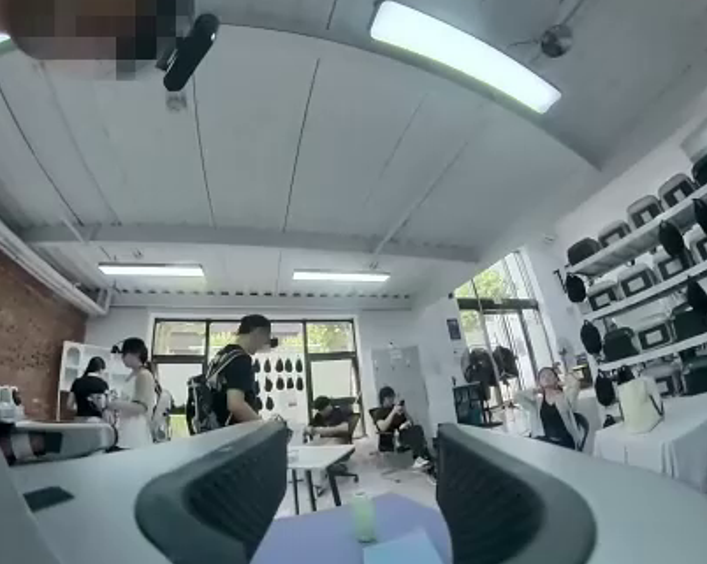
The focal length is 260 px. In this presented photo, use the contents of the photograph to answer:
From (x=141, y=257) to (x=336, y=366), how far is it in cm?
357.8

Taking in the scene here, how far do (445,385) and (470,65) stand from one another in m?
4.613

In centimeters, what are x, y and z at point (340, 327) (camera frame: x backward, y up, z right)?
(-505.1, -87.7, -25.6)

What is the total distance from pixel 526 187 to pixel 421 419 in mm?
3716

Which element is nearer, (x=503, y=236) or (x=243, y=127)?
(x=243, y=127)

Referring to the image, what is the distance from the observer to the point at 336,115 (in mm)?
1713

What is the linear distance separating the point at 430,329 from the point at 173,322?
492.2cm

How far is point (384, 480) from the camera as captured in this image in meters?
2.945

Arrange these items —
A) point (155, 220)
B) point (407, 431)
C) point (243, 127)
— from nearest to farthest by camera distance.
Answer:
point (243, 127) → point (155, 220) → point (407, 431)

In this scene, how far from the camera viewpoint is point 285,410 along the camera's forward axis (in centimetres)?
397.0

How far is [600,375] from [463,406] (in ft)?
11.355

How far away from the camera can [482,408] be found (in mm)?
4655

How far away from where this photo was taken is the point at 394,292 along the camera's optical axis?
5.091 meters

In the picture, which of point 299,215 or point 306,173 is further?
point 299,215

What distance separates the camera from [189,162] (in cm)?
188.4

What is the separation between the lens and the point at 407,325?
5214 mm

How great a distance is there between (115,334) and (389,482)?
480.3 centimetres

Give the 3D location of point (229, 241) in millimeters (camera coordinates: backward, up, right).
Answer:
(-2663, 432, -1305)

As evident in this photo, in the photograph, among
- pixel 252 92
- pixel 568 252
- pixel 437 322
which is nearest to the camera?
pixel 252 92

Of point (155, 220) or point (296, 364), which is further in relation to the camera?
point (296, 364)

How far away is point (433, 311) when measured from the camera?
18.096ft

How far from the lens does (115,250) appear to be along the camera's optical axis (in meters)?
2.737

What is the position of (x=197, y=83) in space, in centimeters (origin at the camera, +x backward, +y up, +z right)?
(-133.4, 126.2, -98.5)
